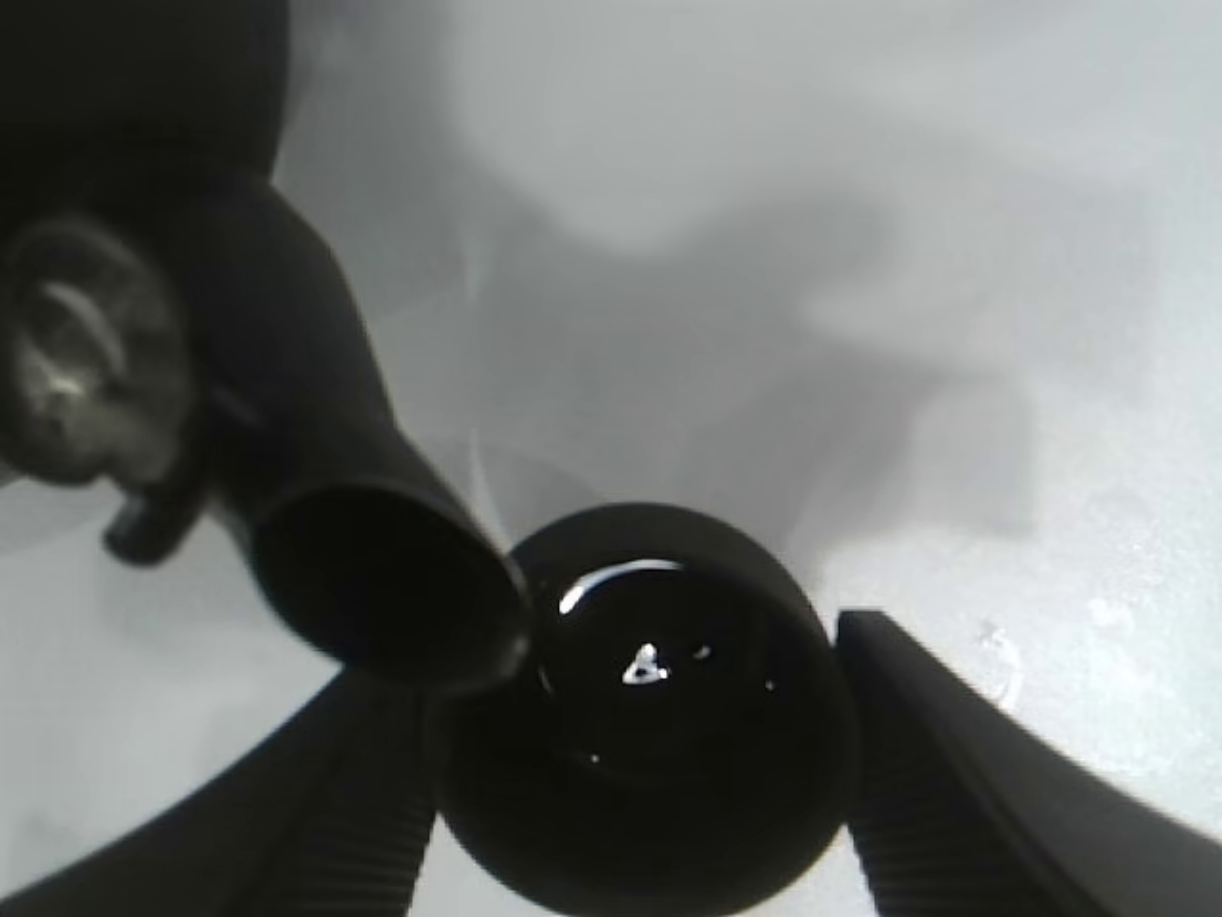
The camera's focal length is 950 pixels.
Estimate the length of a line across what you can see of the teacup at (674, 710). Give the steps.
True size: about 3.9 cm
Opposite edges: (440, 710), (850, 710)
Apparent size = 850 - 440 = 410 px
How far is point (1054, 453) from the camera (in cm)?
14.5
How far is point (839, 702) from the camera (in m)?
0.092
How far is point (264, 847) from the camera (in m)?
0.070
